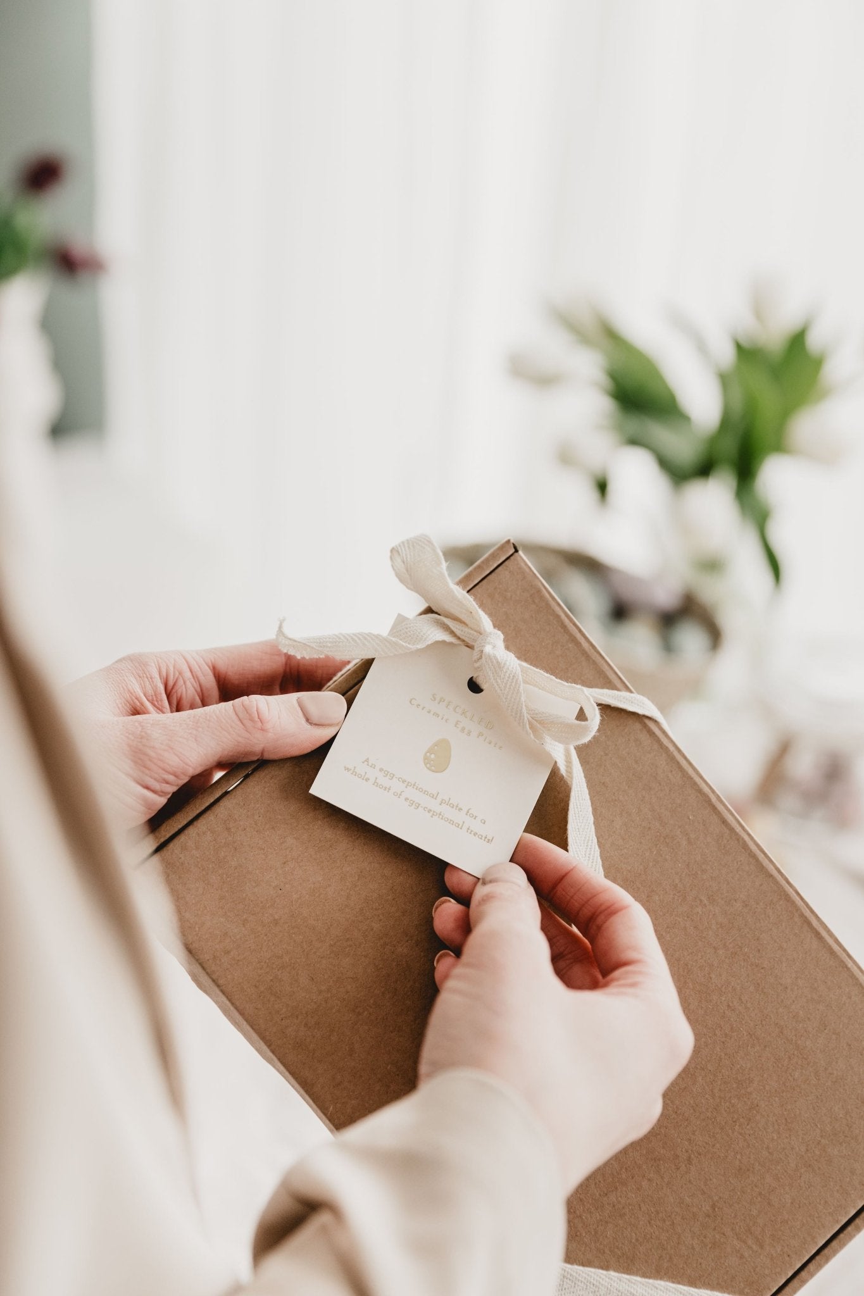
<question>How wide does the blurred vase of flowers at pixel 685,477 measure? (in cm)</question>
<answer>20.1 cm</answer>
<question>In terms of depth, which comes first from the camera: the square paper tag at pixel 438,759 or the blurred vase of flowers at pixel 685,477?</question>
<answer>the square paper tag</answer>
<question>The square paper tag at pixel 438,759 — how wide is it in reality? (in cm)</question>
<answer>6.6 cm</answer>
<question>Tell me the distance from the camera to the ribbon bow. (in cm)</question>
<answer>39.8 cm</answer>
